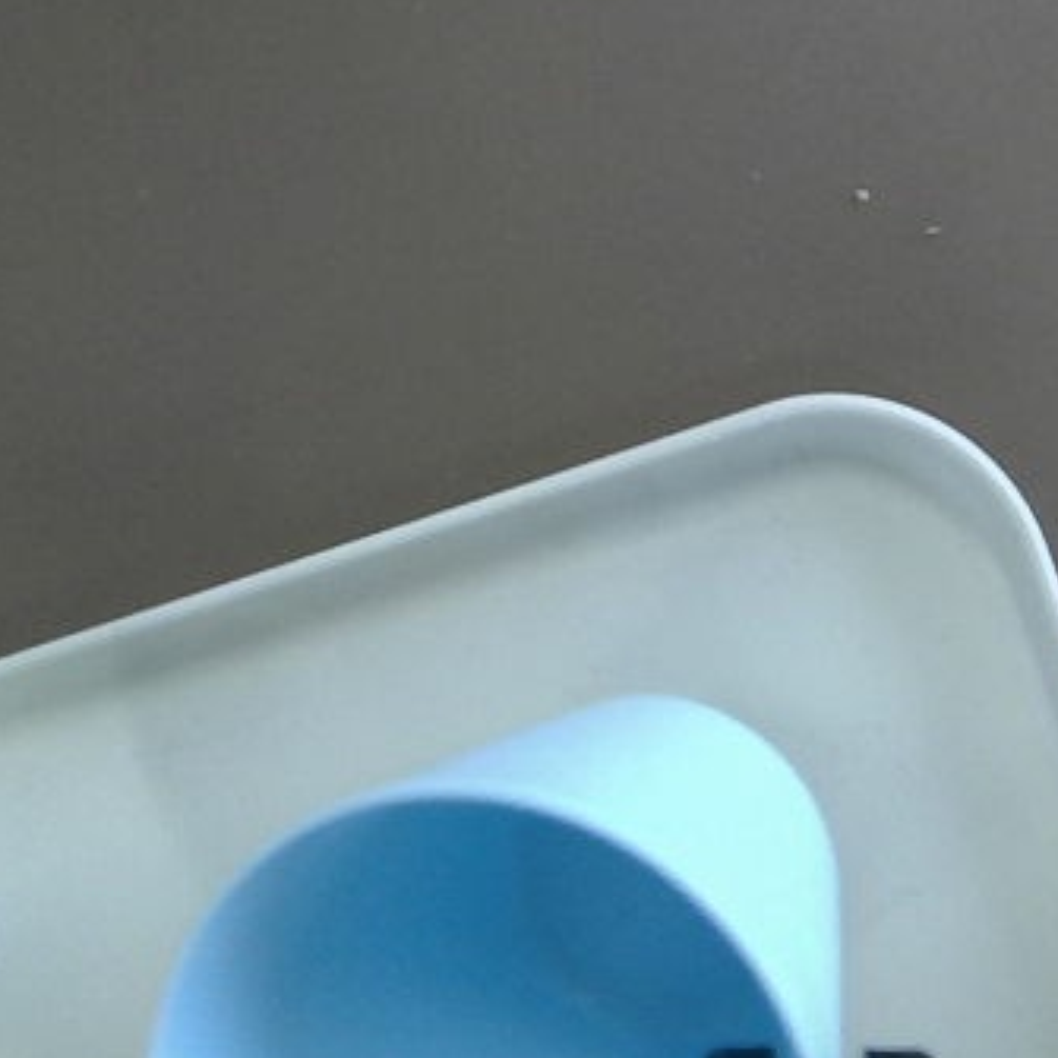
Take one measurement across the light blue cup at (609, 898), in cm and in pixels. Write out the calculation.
Real span: about 8.8 cm
Edges: (222, 898), (835, 898)
Span in pixels = 835 - 222 = 613 px
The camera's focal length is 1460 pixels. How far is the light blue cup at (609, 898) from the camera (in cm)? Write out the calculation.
Depth = focal length * real span / span in pixels = 1460 * 8.8 / 613 = 21.0 cm
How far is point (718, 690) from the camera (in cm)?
24.0
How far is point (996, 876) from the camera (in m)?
0.233
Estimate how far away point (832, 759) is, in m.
0.237
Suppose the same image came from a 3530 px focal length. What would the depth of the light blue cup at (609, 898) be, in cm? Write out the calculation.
Depth = focal length * real span / span in pixels = 3530 * 8.8 / 613 = 50.7 cm
